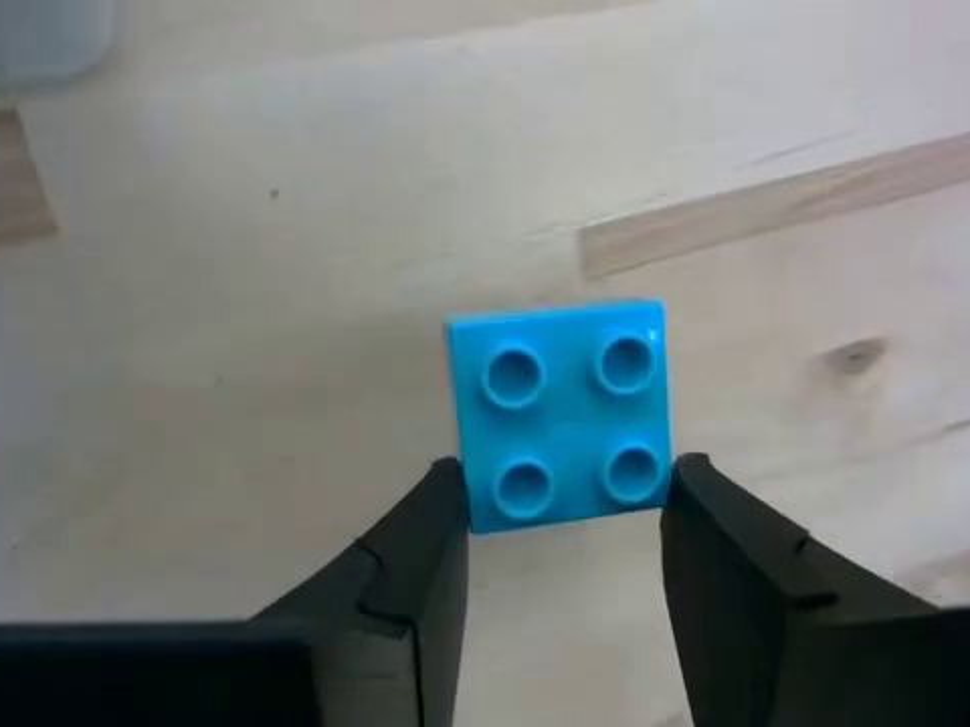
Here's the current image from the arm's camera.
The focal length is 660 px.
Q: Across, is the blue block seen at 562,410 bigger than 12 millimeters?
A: yep
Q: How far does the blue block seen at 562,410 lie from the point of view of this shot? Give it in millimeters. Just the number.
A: 94
